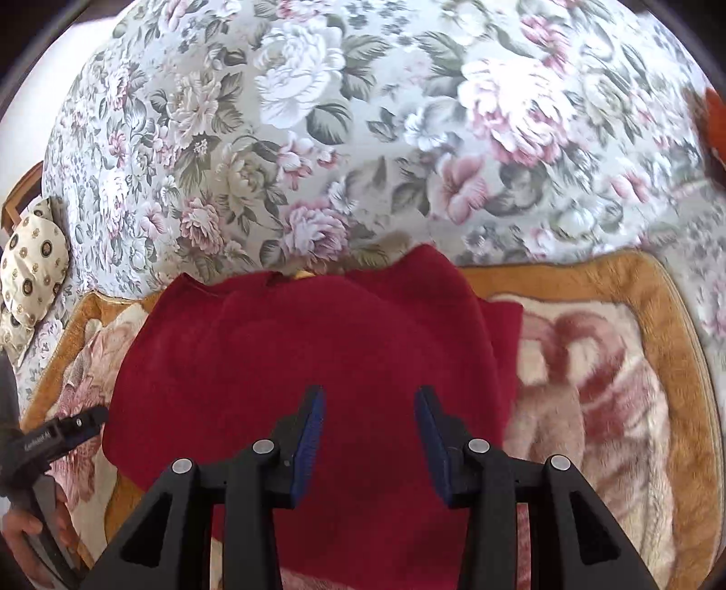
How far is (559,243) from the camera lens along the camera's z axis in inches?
9.01

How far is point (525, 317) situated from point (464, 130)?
0.178 metres

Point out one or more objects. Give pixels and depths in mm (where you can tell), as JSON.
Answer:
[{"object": "grey floral bedspread", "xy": [363, 136], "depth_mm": 220}, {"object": "blanket", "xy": [612, 385]}, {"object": "cream patterned pillow", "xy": [31, 267]}]

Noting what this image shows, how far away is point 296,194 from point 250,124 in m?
0.104

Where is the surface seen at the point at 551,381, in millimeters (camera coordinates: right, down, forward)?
(138, 44, 171)

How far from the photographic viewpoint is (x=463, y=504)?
6.2 cm

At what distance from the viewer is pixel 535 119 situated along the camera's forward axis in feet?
0.567

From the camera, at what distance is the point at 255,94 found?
211 mm

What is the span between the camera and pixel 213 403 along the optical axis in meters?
0.181

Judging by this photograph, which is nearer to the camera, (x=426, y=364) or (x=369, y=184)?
(x=426, y=364)

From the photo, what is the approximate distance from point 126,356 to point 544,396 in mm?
410

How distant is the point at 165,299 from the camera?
0.271 m

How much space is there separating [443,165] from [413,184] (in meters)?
0.034

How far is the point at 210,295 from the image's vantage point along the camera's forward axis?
28.9cm

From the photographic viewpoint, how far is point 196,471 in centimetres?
6.3

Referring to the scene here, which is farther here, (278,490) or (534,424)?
(534,424)

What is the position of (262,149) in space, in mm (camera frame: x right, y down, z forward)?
(-108, -182, 239)

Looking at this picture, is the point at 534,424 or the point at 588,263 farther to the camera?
the point at 588,263
